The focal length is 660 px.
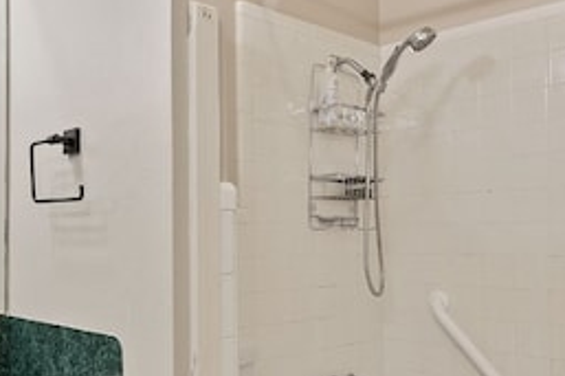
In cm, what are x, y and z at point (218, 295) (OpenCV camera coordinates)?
(-13, 21, 125)

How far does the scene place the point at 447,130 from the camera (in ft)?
8.35

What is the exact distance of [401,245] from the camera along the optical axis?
2593 millimetres

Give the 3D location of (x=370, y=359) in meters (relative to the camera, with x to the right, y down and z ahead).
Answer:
(0.32, 0.65, 2.52)

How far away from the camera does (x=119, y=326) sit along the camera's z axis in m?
1.30

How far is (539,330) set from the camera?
2.28 m

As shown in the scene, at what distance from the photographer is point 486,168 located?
2442 millimetres

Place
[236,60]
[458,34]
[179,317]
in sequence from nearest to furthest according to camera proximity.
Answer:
[179,317], [236,60], [458,34]

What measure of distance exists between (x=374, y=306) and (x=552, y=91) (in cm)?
95

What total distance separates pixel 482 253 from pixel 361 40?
0.92 m

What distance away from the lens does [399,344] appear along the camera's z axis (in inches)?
101

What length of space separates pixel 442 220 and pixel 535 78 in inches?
22.0

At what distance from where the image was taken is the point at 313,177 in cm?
236

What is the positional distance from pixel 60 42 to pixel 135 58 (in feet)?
1.02

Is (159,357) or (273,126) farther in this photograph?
(273,126)

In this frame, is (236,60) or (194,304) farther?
(236,60)

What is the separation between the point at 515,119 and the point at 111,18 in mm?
1536

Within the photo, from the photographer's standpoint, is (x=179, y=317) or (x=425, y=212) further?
(x=425, y=212)

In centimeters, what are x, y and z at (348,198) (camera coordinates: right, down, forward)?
(23, 5, 248)

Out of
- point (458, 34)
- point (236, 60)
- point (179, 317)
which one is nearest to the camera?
point (179, 317)

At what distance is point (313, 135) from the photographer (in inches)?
93.6

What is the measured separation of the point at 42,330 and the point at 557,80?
180cm

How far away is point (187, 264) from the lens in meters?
1.22
